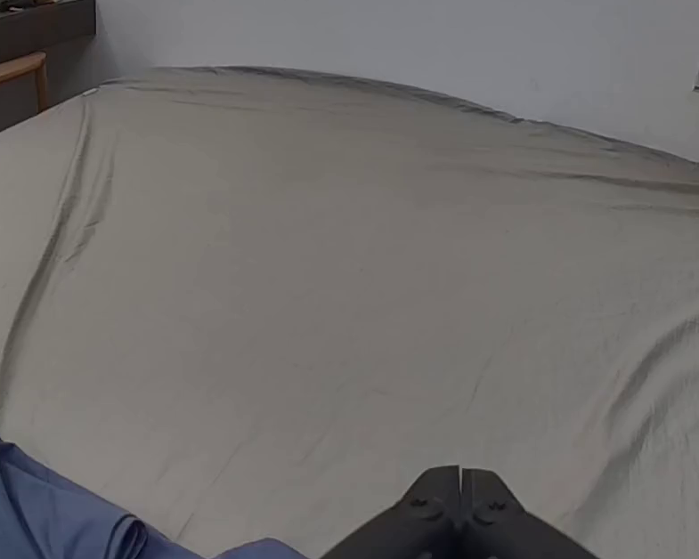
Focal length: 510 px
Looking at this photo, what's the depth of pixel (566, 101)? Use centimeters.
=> I'd say 123.9 centimeters.
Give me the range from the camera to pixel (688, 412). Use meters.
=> Roughly 0.442 meters from the viewpoint.
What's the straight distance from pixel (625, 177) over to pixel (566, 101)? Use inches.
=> 14.6 inches
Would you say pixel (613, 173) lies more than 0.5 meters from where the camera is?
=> Yes
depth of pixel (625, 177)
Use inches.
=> Its depth is about 38.7 inches.
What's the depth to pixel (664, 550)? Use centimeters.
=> That's 32.1 centimeters.
